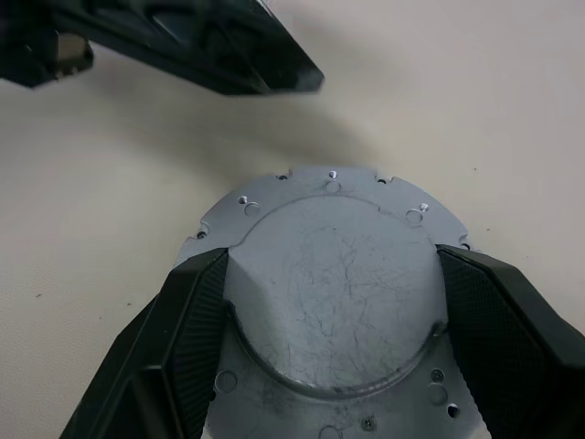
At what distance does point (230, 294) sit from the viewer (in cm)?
9.3

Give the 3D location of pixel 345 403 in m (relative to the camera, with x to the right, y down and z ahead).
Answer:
(0.013, 0.041, 0.080)

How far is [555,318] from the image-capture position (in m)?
0.06

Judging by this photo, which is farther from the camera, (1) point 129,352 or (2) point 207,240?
(2) point 207,240

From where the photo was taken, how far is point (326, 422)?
79 millimetres

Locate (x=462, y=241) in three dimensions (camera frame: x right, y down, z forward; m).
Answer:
(0.050, 0.007, 0.103)

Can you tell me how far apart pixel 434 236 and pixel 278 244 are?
4.5 cm

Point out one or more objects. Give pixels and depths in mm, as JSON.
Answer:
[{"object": "lid", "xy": [333, 303], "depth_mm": 90}]

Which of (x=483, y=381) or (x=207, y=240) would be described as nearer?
(x=483, y=381)

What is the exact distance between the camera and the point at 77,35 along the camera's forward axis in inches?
4.02

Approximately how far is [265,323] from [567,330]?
6.0 centimetres

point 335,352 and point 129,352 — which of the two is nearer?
point 129,352

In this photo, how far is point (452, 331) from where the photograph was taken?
0.09 metres

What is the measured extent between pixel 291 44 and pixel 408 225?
60mm

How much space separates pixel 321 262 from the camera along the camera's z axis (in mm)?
96

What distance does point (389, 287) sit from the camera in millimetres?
92

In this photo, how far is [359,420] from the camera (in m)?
0.08

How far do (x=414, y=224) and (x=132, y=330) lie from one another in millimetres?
77
